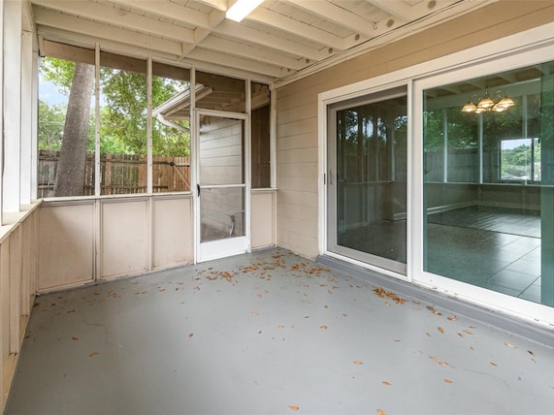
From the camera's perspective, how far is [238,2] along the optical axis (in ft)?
9.07

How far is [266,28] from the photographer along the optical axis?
357cm

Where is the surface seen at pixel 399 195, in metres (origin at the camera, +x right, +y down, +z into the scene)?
(1.44, -0.14, 3.58)

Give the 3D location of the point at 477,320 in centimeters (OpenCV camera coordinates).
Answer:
(182, 102, 275)

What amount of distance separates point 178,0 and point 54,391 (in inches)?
132

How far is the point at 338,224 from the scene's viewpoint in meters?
4.47

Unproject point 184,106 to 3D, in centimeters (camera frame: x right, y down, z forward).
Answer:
(-132, -145, 437)

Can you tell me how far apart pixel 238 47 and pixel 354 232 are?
2.93 m

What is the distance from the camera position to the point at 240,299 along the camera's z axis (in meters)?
3.28

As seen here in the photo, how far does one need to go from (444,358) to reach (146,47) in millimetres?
4492

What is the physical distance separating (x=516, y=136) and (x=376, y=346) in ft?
7.00

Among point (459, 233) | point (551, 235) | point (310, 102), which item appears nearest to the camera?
point (551, 235)

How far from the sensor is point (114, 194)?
3.86 meters

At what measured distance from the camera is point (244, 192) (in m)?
4.97

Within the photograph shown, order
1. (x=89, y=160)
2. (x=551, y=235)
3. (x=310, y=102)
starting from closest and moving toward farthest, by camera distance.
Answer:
(x=551, y=235)
(x=89, y=160)
(x=310, y=102)

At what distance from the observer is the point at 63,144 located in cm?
353

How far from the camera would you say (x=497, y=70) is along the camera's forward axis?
8.71 ft

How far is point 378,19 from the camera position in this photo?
11.0 feet

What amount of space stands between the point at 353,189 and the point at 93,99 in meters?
3.49

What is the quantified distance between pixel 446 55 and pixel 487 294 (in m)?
2.31

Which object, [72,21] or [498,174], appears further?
[72,21]

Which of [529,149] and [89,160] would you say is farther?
[89,160]

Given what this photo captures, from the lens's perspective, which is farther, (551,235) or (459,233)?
(459,233)
